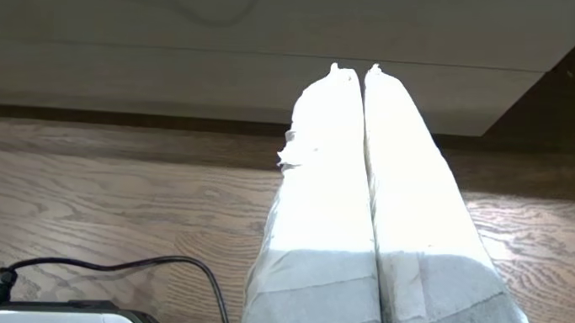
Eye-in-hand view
Question: whether the point at [198, 154] is farther from the viewer than the point at [18, 60]
Yes or no?
Answer: yes

Question: whether the point at [82, 283] is farther from the viewer than the point at [302, 70]
Yes or no?
Answer: yes

Question: Tell me the distance from the viewpoint to the point at [100, 126].
Answer: That's 92.8 cm.

Question: Find the distance between the point at [543, 115] and the camera.
Answer: I'd estimate 87.7 cm.

